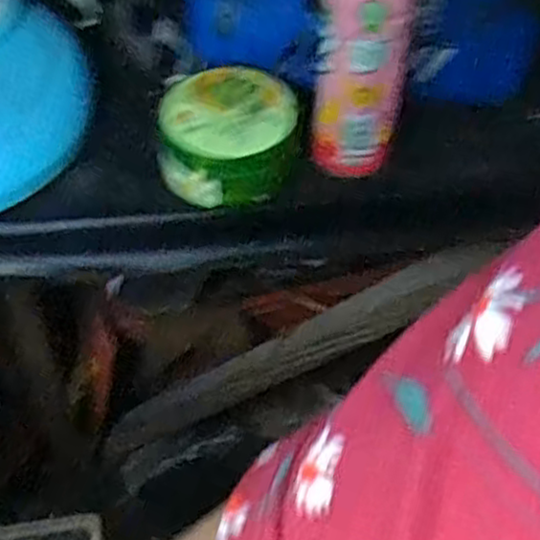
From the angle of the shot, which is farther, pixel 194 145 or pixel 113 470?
pixel 113 470

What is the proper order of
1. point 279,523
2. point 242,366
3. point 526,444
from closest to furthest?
point 526,444
point 279,523
point 242,366

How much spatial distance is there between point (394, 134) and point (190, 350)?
0.53 metres

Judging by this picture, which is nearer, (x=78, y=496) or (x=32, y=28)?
(x=32, y=28)

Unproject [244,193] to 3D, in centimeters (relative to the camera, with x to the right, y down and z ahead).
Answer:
(-1.9, -5.7, 56.4)

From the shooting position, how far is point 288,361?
35.11 inches

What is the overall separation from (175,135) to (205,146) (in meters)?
0.02

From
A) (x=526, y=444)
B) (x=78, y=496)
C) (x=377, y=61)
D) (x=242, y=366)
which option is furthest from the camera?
(x=78, y=496)

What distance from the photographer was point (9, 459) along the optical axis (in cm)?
100.2

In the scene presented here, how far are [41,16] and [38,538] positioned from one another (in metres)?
0.51

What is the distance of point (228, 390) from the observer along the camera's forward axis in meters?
0.96

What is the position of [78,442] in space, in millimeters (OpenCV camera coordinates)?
(-273, 247, 1038)

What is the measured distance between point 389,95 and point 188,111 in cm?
14.7

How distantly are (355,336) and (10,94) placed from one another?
0.45m

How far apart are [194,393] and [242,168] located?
1.615ft

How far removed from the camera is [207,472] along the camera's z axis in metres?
1.10

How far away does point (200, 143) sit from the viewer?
53.6cm

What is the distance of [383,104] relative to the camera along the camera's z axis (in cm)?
55.0

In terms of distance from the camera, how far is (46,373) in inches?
39.25

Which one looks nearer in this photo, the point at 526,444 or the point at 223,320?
the point at 526,444

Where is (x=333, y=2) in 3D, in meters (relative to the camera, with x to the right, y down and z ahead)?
(0.041, -0.172, 0.492)

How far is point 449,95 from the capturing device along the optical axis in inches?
25.00

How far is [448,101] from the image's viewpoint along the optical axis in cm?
63.5
